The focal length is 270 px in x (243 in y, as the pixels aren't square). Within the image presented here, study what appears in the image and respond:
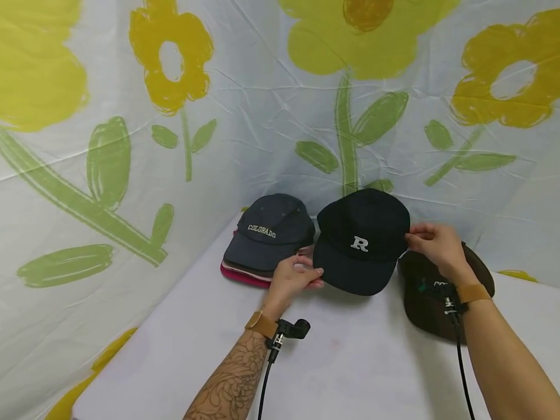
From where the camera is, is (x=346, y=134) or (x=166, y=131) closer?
(x=166, y=131)

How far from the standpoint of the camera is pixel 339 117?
1.841 feet

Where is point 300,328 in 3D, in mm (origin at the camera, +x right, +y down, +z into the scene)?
(36, 226, 466)

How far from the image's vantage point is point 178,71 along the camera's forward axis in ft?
1.55

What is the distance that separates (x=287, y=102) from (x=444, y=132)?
310 millimetres

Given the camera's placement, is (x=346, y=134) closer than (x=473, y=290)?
No

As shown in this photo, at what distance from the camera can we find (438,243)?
1.563ft

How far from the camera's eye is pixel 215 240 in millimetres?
749

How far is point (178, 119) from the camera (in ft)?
1.66

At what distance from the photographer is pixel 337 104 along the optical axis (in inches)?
21.26

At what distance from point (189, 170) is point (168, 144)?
8.6 cm

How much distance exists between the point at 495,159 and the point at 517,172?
0.05 m

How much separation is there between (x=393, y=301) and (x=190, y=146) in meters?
0.57

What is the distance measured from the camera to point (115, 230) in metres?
0.45

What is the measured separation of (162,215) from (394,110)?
499mm

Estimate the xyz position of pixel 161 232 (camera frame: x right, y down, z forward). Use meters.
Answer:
(-0.237, 0.049, 0.561)

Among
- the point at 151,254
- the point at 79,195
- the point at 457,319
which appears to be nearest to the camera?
the point at 79,195

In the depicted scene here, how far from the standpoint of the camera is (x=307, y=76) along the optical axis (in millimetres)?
509

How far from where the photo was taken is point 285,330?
0.46 m

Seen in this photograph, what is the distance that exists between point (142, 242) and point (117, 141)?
0.22 meters

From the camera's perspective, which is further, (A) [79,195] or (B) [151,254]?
(B) [151,254]

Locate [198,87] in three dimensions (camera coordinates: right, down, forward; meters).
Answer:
(-0.154, -0.261, 0.529)

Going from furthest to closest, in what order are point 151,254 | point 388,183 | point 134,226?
point 388,183 > point 151,254 > point 134,226
